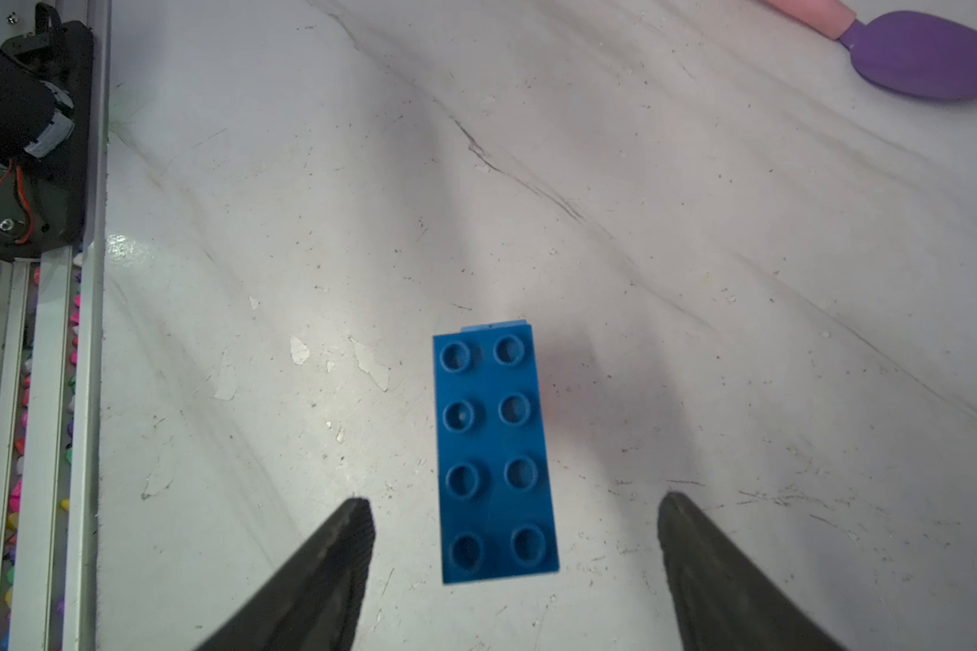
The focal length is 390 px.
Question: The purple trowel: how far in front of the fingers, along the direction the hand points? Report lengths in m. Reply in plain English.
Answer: Looks like 0.247 meters.

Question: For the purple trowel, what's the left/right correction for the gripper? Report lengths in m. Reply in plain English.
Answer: Best guess: 0.282 meters right.

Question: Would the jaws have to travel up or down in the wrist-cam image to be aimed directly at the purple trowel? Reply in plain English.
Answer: The answer is up.

